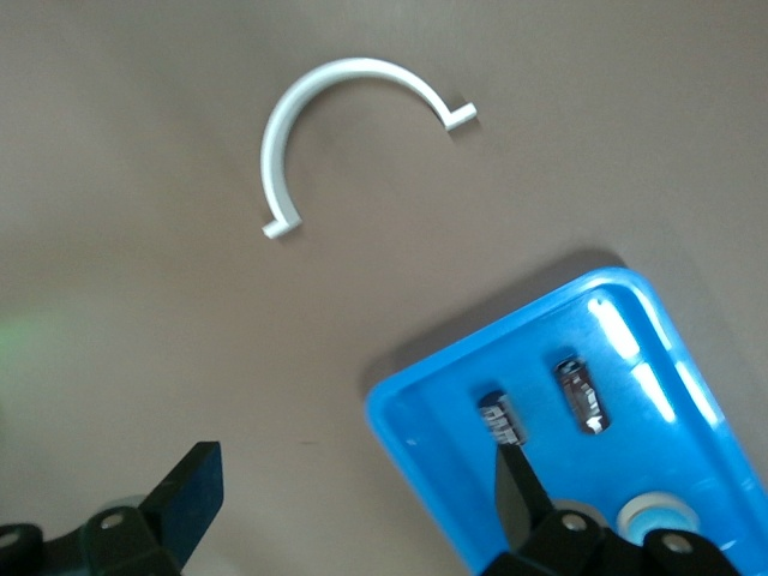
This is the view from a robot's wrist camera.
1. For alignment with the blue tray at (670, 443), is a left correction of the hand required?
no
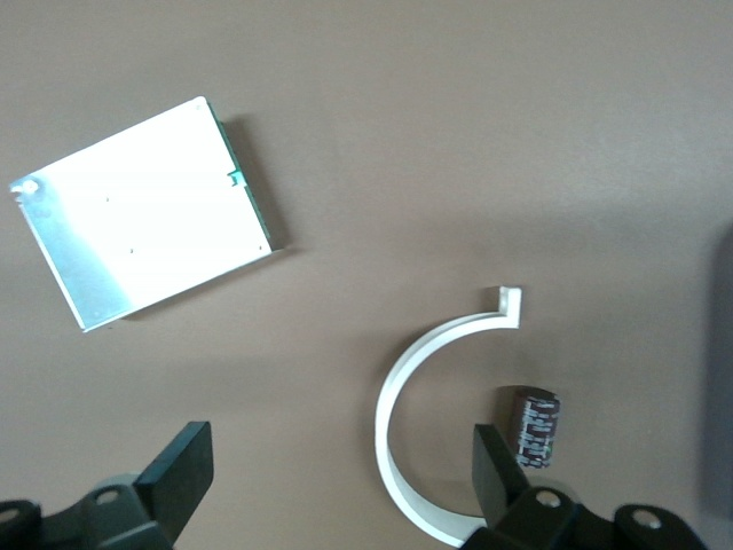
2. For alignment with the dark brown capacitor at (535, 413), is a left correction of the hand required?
no
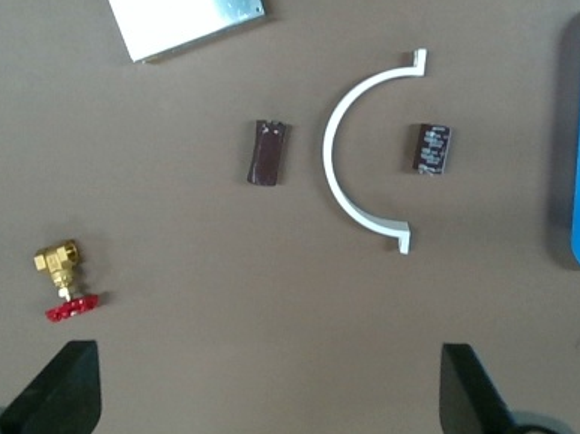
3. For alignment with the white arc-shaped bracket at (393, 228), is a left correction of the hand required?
no
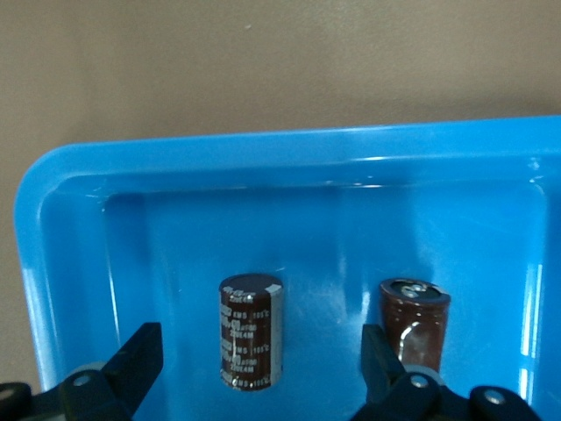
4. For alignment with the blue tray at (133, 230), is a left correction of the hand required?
yes
